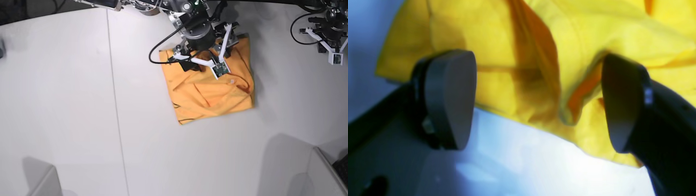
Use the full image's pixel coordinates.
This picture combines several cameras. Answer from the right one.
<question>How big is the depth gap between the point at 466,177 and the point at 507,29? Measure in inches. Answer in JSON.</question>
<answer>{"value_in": 1.7}</answer>
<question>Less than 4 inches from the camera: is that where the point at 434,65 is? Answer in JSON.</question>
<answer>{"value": true}</answer>
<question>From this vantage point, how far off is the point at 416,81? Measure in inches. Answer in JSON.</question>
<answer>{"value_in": 3.0}</answer>
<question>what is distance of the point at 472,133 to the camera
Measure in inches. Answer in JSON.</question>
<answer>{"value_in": 7.4}</answer>
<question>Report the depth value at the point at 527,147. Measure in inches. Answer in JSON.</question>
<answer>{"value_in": 7.4}</answer>
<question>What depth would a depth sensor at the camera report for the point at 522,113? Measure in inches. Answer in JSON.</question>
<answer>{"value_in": 6.9}</answer>
